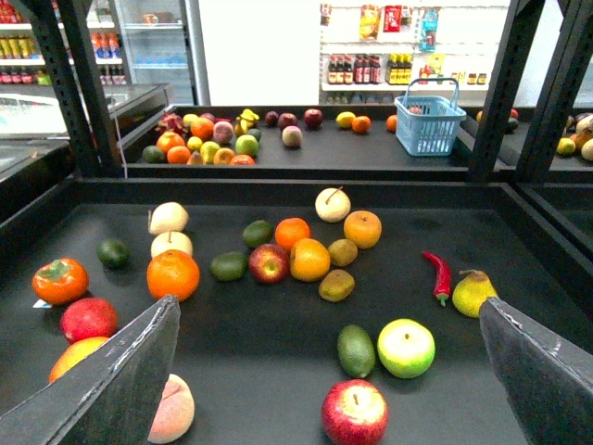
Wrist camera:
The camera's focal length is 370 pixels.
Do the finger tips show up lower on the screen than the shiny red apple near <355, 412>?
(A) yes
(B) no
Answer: B
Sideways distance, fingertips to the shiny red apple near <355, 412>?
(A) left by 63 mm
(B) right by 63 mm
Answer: B
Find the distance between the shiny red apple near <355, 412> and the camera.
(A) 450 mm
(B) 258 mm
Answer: A
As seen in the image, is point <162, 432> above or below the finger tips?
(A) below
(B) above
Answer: A
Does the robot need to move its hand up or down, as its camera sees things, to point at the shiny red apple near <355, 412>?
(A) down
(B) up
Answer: A
